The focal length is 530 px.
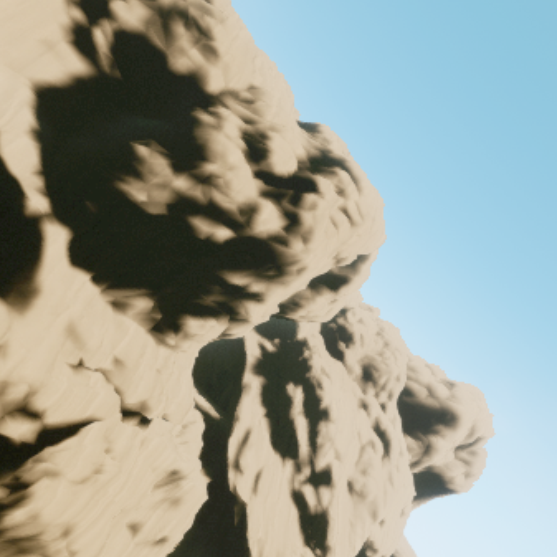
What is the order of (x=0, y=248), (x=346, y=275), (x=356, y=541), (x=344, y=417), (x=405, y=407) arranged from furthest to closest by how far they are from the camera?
(x=405, y=407), (x=344, y=417), (x=356, y=541), (x=346, y=275), (x=0, y=248)

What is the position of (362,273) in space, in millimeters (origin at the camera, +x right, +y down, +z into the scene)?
(6610, -230, 40471)

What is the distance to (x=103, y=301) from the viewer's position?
27.6 m

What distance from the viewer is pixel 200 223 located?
27.9 meters

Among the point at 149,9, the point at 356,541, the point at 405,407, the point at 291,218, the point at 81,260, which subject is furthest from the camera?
the point at 405,407

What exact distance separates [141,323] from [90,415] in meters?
5.58

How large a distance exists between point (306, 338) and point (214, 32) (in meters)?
30.8

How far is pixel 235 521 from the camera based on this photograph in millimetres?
37931

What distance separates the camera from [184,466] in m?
29.7

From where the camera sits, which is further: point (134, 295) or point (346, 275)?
point (346, 275)

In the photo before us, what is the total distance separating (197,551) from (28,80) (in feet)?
104

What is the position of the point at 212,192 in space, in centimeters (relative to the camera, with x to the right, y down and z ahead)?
(-327, -427, 2855)

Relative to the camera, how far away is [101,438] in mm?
24483

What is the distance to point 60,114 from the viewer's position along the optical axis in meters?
28.6

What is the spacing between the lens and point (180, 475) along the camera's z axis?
1178 inches

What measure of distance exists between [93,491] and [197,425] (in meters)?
17.0

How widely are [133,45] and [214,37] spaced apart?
487cm

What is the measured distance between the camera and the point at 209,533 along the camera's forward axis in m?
38.7

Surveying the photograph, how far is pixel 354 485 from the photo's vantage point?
155ft

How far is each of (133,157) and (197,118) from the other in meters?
5.10

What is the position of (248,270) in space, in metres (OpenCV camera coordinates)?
(-1.50, -0.31, 29.53)

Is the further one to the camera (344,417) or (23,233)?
(344,417)

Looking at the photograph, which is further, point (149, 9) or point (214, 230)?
point (149, 9)
